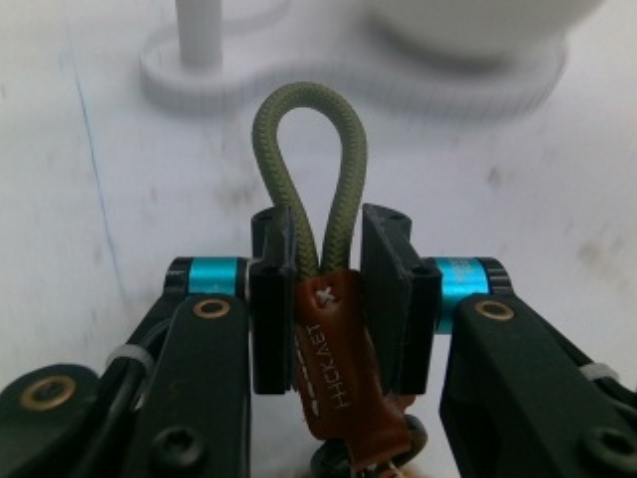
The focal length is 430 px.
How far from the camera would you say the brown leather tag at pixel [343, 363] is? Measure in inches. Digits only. 3.7
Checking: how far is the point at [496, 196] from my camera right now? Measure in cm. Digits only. 19.8
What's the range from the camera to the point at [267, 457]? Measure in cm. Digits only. 11.9
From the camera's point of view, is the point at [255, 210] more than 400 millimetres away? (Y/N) N.
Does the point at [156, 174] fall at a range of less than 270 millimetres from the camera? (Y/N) Y.
